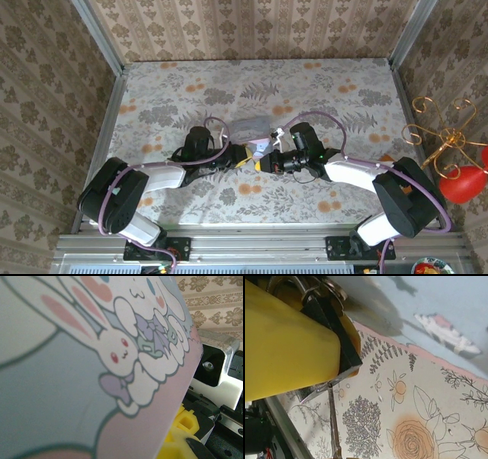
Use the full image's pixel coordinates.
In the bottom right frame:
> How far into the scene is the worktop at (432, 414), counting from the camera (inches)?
It's roughly 7.0 in from the lens.
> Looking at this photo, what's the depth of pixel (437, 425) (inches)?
It's 6.8 in away.
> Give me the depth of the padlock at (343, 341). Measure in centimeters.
That's 8.4 cm.
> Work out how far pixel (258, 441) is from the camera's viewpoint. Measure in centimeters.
The camera is 39.4 cm from pixel (258, 441).
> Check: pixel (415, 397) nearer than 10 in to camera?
yes
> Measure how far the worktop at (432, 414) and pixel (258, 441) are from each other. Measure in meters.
0.322 m
